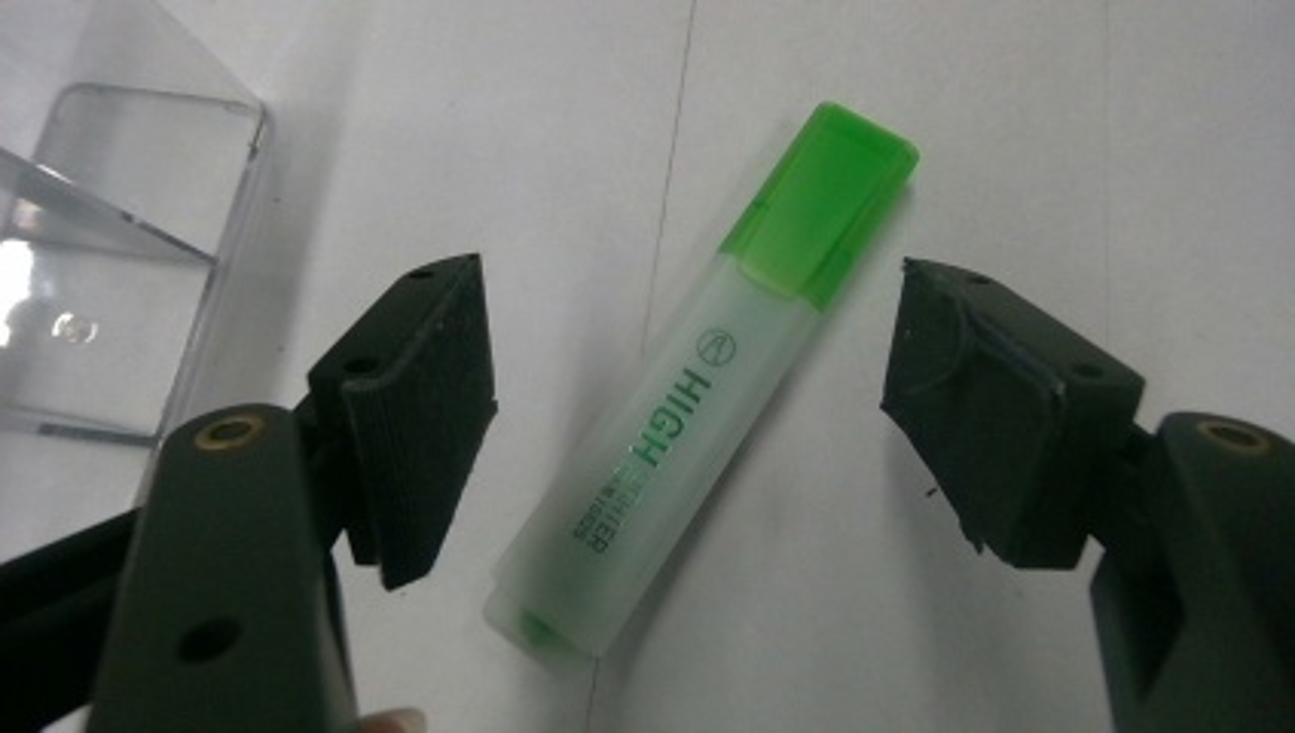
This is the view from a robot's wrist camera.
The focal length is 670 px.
In camera coordinates, the green highlighter has a depth of 12.5 cm.
The real-world width of the green highlighter is close to 2.5 cm.
The span of the green highlighter along its longest direction is 11.9 cm.
